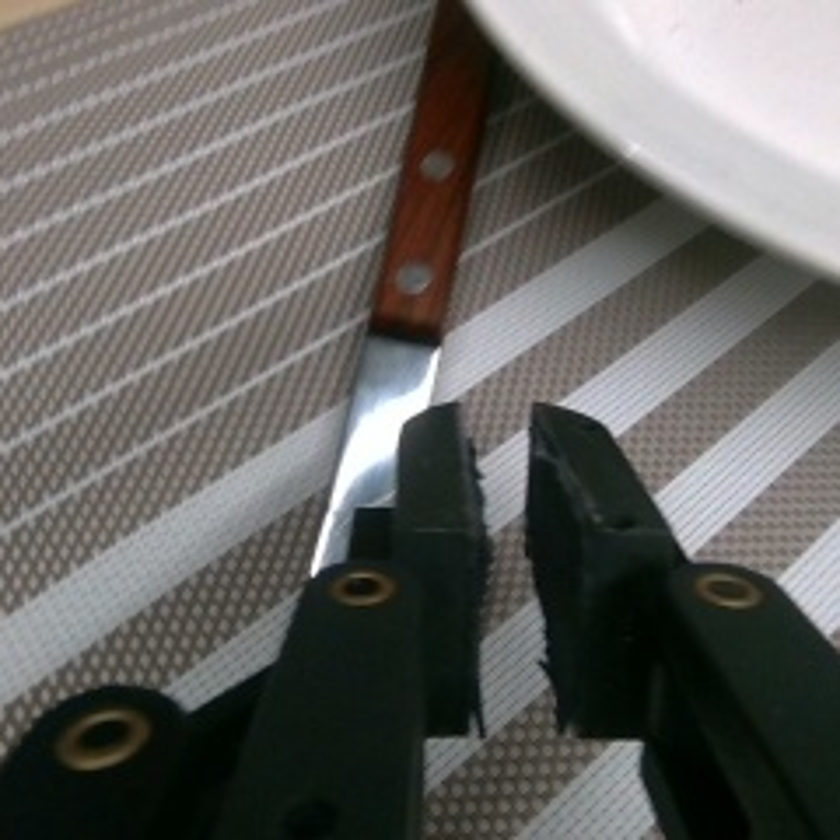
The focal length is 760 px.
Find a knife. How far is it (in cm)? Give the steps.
Position in the image: (397, 358)
Opposite edges: (377, 284), (449, 300)
Apparent size = √((449 − 377)² + (300 − 284)²) = 74 px
Physical size ≈ 1.3 cm
Distance = focal length × physical size ÷ apparent size = 760 × 1.3 ÷ 74 = 13.4 cm
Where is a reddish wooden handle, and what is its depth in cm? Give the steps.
Position in the image: (421, 250)
Opposite edges: (405, 164), (474, 179)
Apparent size = √((474 − 405)² + (179 − 164)²) = 71 px
Physical size ≈ 1.3 cm
Distance = focal length × physical size ÷ apparent size = 760 × 1.3 ÷ 71 = 13.9 cm
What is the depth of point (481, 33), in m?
0.164
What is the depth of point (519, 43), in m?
0.121
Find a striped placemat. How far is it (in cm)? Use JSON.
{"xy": [40, 236], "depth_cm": 14.1}
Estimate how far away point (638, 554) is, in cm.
7.4
